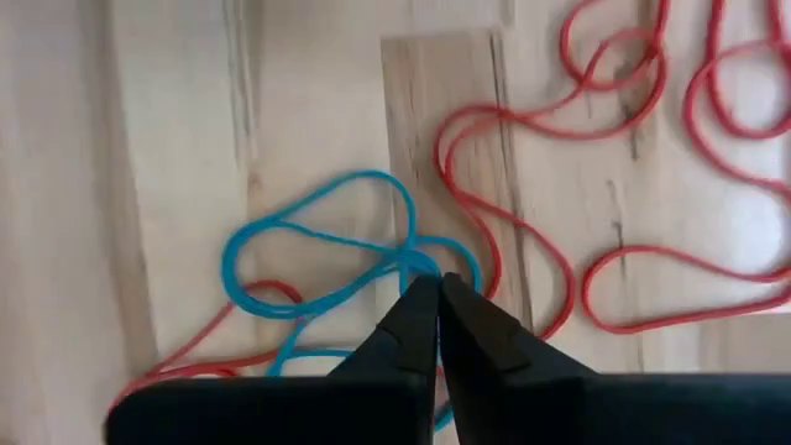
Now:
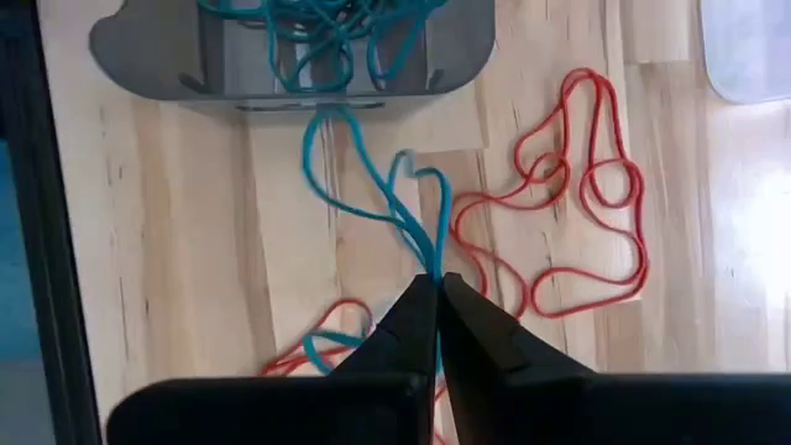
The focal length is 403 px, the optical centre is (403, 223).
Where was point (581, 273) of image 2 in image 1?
[679, 258]
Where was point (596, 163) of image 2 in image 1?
[722, 51]
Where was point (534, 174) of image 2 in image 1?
[596, 74]
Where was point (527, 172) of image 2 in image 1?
[582, 70]
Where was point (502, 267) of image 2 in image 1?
[530, 239]
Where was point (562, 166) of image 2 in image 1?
[653, 57]
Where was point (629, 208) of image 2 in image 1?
[784, 138]
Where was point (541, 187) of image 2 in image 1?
[609, 97]
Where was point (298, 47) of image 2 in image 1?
out of view
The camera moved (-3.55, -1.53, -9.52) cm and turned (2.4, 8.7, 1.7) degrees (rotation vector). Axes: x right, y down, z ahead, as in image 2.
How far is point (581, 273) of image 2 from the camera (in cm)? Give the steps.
Match in image 1: (679, 258)
Lens distortion: small
Without the rotation = (679, 258) rotated by (-2.4, -8.7, -1.7) degrees = (599, 265)
Disparity in x = 599 - 581 = 18 px
Pixels from centre = 599 - 403 = 196 px
Depth = (focal length * move right - pixels from centre * move ahead) / disparity = (403 * (-3.55) - 196 * (-9.52)) / 18 = (-1430.65 - (-1865.92)) / 18 = 435.27 / 18 = 24.2 cm
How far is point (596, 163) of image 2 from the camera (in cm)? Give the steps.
Match in image 1: (722, 51)
Lens distortion: small
Without the rotation = (722, 51) rotated by (-2.4, -8.7, -1.7) degrees = (624, 79)
Disparity in y = 79 - 163 = -84 px
Pixels from centre = 79 - 223 = -144 px
Depth = (focal length * move down - pixels from centre * move ahead) / disparity = (403 * (-1.53) - (-144) * (-9.52)) / (-84) = (-616.59 - 1370.88) / (-84) = -1987.47 / (-84) = 23.7 cm
